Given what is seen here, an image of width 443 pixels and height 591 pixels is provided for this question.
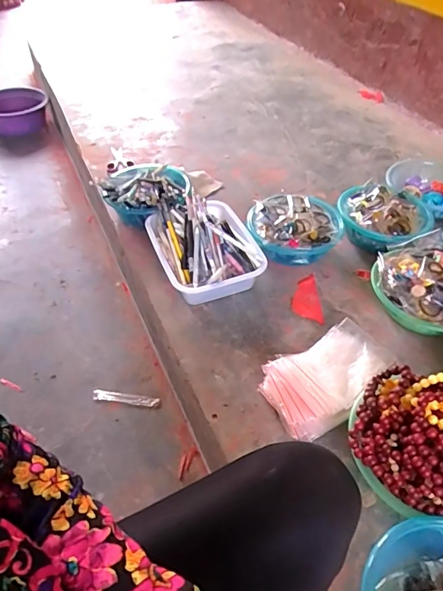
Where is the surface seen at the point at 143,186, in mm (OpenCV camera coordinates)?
(-191, -267, 1074)

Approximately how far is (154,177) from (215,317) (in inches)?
17.49

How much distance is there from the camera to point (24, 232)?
1432 mm

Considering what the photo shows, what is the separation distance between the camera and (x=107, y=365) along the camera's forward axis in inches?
42.14

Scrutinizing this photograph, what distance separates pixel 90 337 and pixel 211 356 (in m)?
0.429

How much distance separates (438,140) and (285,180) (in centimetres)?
62.4

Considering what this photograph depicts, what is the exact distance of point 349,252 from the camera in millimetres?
1085

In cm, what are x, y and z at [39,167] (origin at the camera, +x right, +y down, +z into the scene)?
(-71.7, -50.3, 173.4)

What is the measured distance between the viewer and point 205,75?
1802 millimetres

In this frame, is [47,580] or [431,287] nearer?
[47,580]

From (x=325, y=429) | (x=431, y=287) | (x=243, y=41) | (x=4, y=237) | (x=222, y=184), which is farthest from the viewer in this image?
(x=243, y=41)

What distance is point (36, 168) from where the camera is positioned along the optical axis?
5.650 ft

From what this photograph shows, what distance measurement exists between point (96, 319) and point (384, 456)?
81.5cm

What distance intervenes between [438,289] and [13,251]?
1212 millimetres

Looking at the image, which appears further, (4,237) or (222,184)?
(4,237)

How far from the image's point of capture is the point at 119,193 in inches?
43.92

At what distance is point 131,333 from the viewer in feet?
3.771

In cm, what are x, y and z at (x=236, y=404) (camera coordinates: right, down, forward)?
(2.7, 19.5, 78.9)

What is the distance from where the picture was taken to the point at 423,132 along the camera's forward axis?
1525mm

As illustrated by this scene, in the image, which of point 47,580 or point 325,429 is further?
point 325,429

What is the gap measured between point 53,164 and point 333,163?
1115 mm

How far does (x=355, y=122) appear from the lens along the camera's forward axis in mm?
1571

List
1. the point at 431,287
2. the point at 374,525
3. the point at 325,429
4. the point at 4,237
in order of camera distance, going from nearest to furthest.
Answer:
1. the point at 374,525
2. the point at 325,429
3. the point at 431,287
4. the point at 4,237
